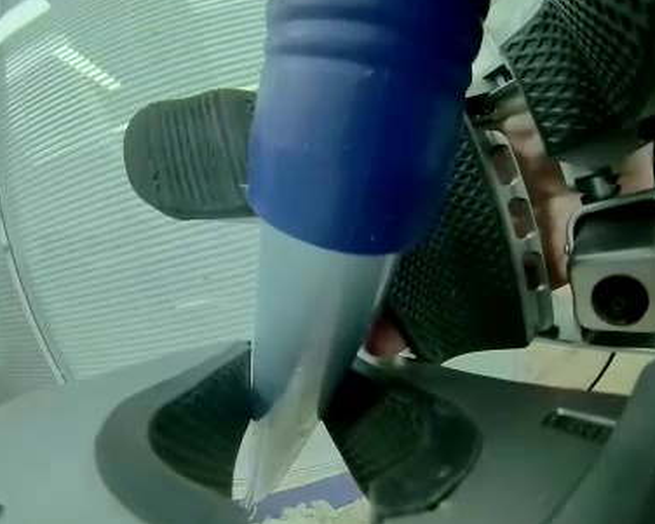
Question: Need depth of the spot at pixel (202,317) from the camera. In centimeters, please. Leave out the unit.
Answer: 67.9

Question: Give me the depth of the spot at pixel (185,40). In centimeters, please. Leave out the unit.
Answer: 50.0

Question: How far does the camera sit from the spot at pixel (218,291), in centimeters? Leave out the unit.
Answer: 66.8

